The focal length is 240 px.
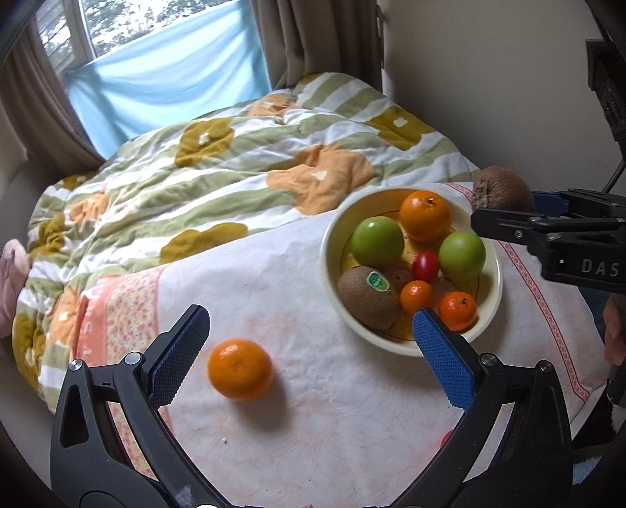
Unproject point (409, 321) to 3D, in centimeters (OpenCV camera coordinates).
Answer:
(9.4, 8.0, 20.9)

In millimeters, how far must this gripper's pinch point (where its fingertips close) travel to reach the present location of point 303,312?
110

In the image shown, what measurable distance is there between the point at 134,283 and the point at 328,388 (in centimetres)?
29.8

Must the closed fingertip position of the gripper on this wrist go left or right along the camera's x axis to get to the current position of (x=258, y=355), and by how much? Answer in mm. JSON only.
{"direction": "left", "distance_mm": 44}

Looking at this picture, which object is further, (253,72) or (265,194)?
(253,72)

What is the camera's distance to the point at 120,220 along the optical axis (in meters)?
0.59

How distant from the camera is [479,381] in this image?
0.180 feet

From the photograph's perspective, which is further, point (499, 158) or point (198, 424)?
point (499, 158)

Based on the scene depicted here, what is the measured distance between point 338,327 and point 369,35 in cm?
131.4

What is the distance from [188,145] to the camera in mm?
750

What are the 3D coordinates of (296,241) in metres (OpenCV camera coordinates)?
(-0.018, 0.003, 0.287)

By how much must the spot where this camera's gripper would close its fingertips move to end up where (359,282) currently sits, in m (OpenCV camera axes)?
(0.040, 0.002, 0.066)

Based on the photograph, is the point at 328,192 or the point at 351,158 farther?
the point at 351,158

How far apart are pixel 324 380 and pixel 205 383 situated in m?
0.12

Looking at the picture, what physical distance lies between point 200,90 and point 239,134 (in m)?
0.69

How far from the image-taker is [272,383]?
0.19 meters

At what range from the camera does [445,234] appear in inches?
9.31

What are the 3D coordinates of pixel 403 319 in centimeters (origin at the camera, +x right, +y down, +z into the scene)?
(8.8, 7.8, 21.1)

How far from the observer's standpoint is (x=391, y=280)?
23.7 cm

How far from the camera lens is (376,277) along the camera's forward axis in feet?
0.66

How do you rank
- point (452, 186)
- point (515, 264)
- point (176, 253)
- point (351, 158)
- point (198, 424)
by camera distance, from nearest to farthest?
point (198, 424), point (515, 264), point (452, 186), point (176, 253), point (351, 158)

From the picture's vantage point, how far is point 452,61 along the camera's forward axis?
1.994 ft

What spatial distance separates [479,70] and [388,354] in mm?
910

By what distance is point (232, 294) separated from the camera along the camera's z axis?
0.826ft

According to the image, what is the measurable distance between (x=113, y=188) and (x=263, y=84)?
93.3 cm

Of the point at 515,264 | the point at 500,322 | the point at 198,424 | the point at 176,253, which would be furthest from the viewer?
the point at 176,253

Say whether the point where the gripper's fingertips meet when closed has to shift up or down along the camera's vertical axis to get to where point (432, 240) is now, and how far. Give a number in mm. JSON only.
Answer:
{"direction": "up", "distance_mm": 32}
